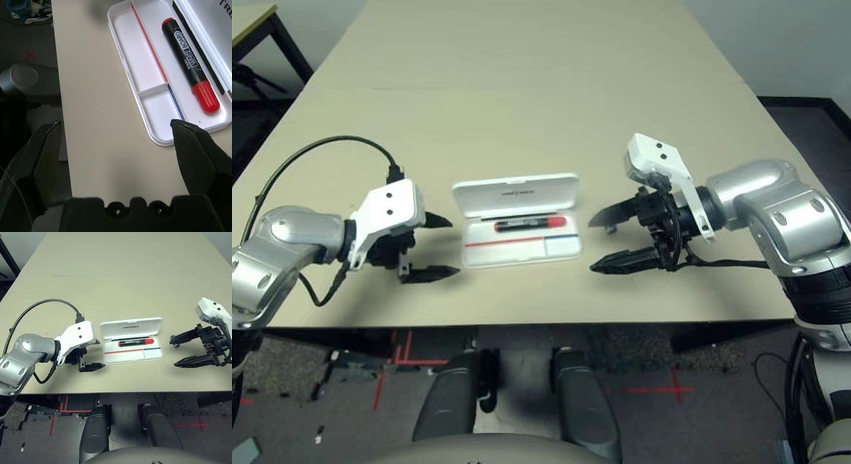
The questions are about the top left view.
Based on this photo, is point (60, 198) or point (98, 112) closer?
point (98, 112)

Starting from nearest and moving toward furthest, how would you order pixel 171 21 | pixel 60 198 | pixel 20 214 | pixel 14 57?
pixel 20 214, pixel 171 21, pixel 60 198, pixel 14 57

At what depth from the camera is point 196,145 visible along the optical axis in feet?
0.313

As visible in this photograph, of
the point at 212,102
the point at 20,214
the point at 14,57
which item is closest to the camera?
the point at 20,214

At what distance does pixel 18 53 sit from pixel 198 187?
140.6 cm

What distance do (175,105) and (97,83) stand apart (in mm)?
100

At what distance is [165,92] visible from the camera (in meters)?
0.223

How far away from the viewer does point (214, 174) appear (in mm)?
79

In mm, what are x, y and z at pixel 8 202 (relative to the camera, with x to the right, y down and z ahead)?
(-39, 31, 66)

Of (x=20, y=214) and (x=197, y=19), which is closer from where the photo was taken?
(x=20, y=214)

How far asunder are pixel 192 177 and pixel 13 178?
83mm

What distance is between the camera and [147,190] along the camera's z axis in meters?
0.198

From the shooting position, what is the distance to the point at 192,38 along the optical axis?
0.228 meters

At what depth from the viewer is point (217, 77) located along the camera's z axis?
8.07 inches

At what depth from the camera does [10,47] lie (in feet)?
4.127

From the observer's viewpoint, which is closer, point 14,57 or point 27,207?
point 27,207

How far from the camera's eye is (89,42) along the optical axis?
0.890 ft

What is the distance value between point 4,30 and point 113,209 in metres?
1.637

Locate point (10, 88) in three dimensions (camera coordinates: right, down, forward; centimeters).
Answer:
(-22.7, -6.0, 39.0)

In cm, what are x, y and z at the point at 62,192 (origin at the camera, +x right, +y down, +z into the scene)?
(-10.5, 15.1, 36.8)

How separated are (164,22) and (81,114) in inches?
5.98

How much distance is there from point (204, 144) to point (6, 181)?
0.289 ft

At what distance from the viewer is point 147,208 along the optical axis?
6.1cm
